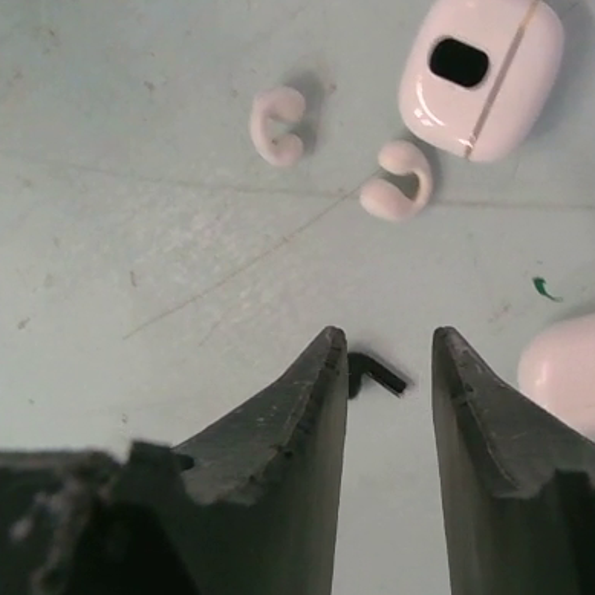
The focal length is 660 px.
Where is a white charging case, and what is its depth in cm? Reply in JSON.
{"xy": [481, 72], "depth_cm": 19.9}
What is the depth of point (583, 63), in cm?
21.5
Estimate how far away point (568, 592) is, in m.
0.048
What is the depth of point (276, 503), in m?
0.067
